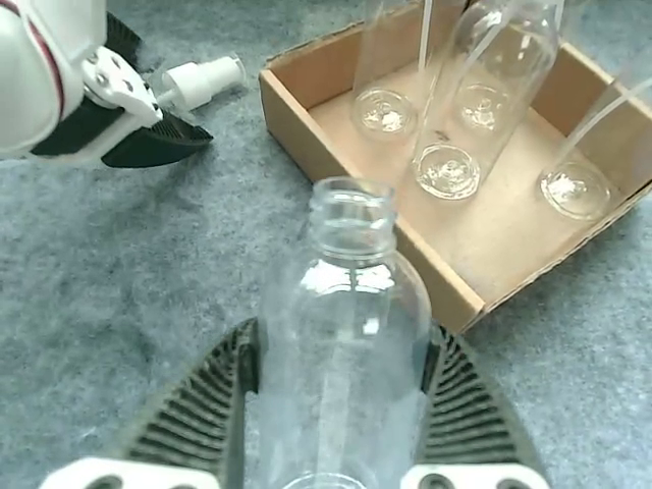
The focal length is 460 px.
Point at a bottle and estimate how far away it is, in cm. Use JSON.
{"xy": [344, 316], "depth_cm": 10.8}
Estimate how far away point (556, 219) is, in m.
0.246
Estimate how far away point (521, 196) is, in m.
0.251
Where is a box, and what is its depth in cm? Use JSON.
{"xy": [476, 250], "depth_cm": 23.2}
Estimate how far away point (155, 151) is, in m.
0.206
